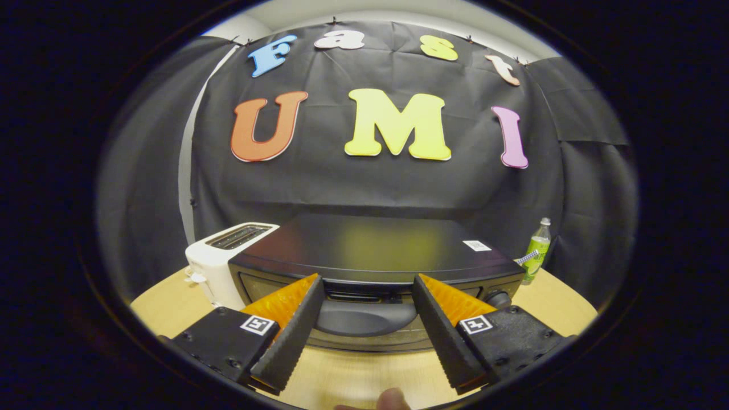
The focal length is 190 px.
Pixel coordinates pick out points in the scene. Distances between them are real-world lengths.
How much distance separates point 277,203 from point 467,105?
805 mm

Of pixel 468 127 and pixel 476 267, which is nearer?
pixel 476 267

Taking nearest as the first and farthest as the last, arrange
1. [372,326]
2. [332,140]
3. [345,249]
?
[372,326] < [345,249] < [332,140]

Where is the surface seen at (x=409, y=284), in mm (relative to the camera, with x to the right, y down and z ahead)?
(34, 69, 144)

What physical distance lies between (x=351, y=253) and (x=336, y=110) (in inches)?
21.81

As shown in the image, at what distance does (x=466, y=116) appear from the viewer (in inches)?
20.92

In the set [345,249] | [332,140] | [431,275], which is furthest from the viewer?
[332,140]

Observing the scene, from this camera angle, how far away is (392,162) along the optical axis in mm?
537

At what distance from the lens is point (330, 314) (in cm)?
11.9

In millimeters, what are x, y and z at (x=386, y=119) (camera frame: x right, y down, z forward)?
(57, -344, 532)

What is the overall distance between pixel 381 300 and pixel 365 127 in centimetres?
55.2

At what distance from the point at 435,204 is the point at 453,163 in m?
0.167

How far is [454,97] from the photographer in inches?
20.82

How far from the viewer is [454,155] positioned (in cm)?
53.4

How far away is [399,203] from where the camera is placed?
0.538m

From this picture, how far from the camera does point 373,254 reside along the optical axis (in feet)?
0.647

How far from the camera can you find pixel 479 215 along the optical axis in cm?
55.5

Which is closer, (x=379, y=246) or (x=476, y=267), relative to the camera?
(x=476, y=267)

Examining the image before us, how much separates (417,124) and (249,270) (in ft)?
2.032

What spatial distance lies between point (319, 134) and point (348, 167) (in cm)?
16.0

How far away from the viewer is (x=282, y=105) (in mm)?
513

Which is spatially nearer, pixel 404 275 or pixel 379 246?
pixel 404 275

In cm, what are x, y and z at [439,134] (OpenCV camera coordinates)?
(23.1, -29.5, 53.4)
